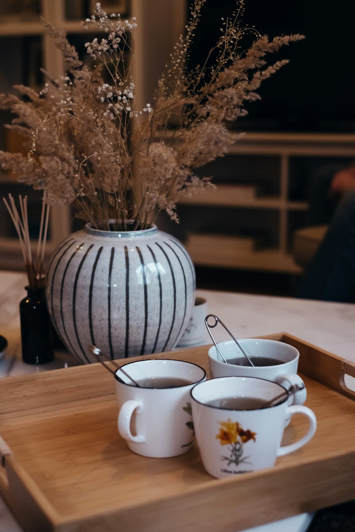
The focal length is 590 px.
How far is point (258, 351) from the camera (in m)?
0.667
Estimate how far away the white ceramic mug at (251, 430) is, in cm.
52.9
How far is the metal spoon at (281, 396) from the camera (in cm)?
56.5
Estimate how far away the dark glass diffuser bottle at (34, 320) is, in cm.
91.4
